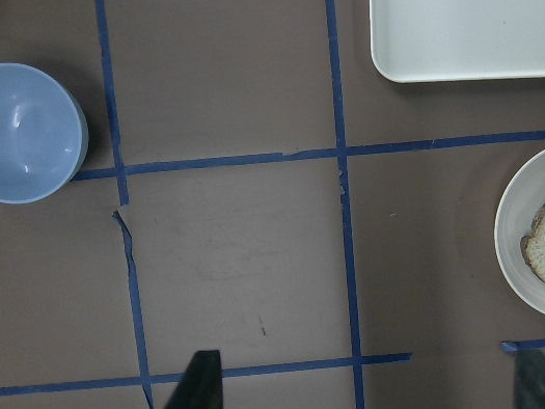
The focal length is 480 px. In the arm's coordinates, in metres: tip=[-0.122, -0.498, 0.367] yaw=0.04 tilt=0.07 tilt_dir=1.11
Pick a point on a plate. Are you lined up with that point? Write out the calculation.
Plate: at (511, 240)
Going straight down, the gripper lands at: (329, 225)
Offset right in the picture ≈ 0.198 m
Offset up in the picture ≈ -0.020 m
Picture right, in the arm's axes = (cos(yaw), sin(yaw)) = (cos(0.04), sin(0.04)) = (0.999, 0.040)
Picture up, in the arm's axes = (-sin(yaw), cos(yaw)) = (-0.040, 0.999)
Move = offset right × picture right + offset up × picture up = 0.198 × (0.999, 0.040) + (-0.020) × (-0.040, 0.999) = (0.199, -0.012) m
New position = tip + move = (-0.122, -0.498) + (0.199, -0.012) = (0.077, -0.510) m
Distance to move = √(0.199² + (-0.012)²) = 0.199 m
Lined up (within 0.02 m)? 0.199 ≥ 0.02, so no
